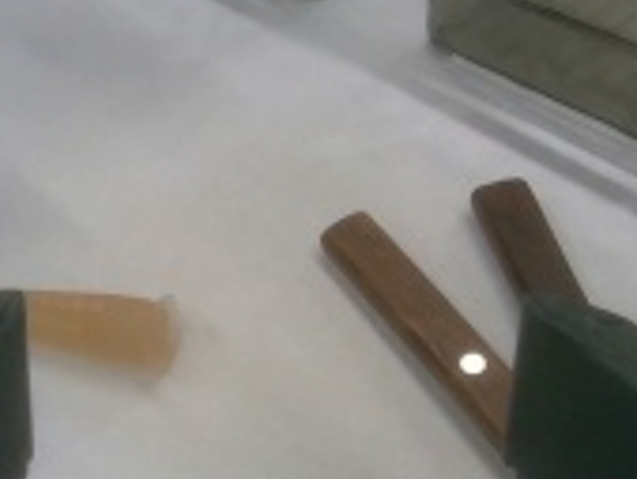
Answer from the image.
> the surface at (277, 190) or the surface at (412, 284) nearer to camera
surface at (412, 284)
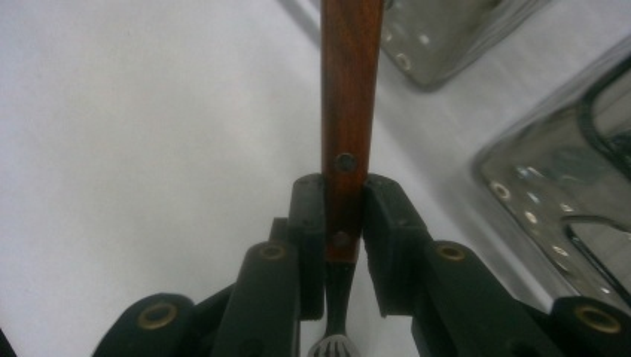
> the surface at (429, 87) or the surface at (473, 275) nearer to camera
surface at (473, 275)
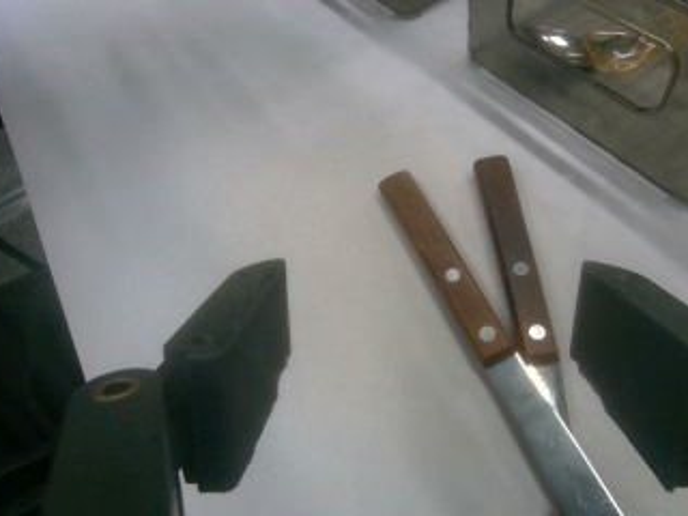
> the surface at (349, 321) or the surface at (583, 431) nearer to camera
surface at (583, 431)
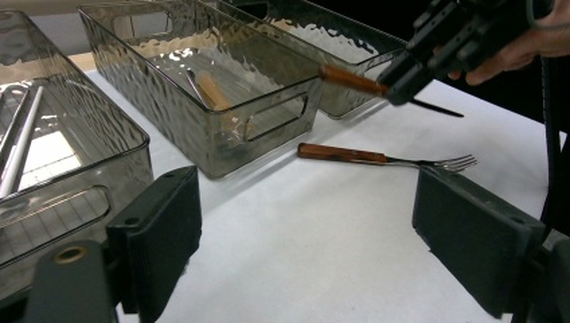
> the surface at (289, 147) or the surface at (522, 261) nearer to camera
surface at (522, 261)
